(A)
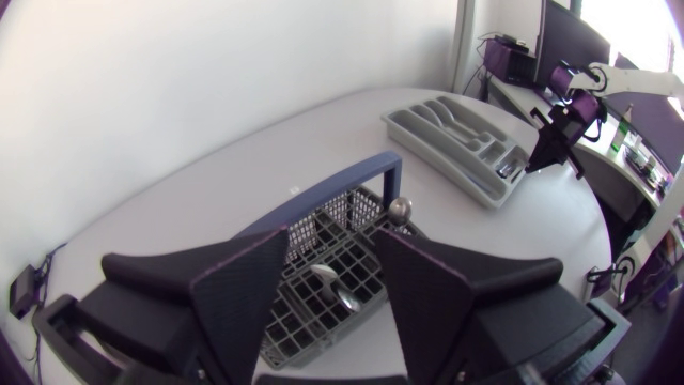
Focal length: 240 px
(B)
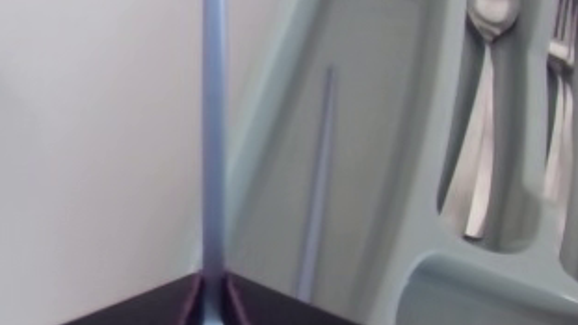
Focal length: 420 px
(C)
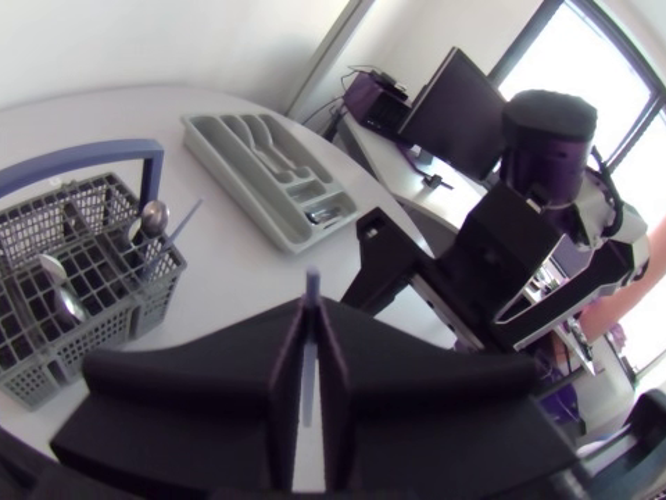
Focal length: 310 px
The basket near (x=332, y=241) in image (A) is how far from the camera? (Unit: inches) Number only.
10.4
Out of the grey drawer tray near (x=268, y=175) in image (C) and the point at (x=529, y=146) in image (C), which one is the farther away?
grey drawer tray near (x=268, y=175) in image (C)
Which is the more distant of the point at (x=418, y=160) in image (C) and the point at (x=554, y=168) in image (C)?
point at (x=418, y=160) in image (C)
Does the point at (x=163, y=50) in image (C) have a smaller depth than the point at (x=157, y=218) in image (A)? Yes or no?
no
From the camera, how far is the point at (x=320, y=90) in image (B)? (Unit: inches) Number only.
9.4
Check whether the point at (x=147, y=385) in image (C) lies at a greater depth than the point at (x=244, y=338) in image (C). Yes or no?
no
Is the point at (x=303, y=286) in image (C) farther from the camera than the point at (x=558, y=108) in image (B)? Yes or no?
yes
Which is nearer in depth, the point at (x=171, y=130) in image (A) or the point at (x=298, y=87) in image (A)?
point at (x=171, y=130) in image (A)
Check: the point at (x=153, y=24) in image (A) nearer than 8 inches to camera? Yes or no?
no
